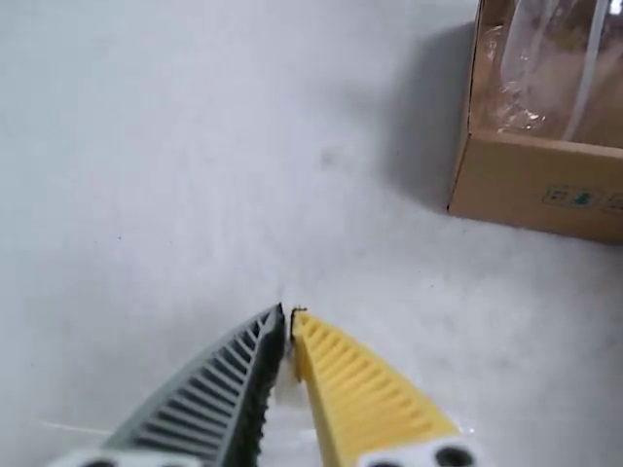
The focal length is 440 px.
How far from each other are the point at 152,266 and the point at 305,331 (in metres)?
0.112

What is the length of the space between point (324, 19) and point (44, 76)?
19.0cm

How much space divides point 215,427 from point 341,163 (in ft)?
0.528

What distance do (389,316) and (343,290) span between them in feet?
0.075

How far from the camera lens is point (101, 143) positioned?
255 mm

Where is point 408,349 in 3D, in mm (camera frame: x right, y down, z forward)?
(38, 45, 175)

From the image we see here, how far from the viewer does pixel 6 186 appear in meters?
0.247

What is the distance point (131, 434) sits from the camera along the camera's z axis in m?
0.082

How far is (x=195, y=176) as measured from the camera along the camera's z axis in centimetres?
23.4

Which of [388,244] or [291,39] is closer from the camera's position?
[388,244]

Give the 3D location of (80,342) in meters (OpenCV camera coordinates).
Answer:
(-0.102, 0.047, 0.194)

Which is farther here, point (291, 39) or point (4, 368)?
point (291, 39)

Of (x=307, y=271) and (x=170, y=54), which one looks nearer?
(x=307, y=271)

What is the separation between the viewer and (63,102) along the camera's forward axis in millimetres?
277

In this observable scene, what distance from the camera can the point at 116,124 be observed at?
26.2 cm

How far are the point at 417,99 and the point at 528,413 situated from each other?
0.162 m

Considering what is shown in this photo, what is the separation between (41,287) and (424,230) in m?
0.183

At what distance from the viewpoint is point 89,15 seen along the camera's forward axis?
1.061 ft

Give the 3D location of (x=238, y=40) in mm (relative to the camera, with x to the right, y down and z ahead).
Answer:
(-48, -128, 286)

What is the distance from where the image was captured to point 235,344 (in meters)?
0.117

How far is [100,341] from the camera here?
0.193 m
